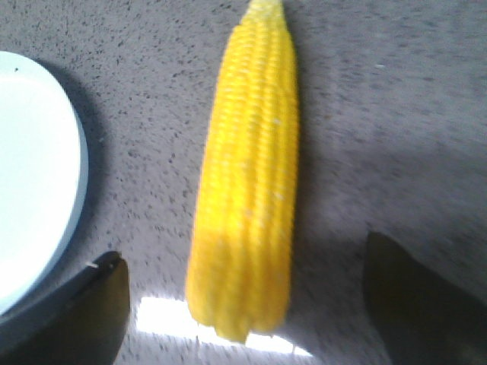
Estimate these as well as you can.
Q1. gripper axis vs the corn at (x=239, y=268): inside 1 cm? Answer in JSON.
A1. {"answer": false}

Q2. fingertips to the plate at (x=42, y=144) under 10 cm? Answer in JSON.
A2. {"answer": false}

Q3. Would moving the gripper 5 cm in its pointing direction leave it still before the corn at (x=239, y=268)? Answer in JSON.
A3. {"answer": false}

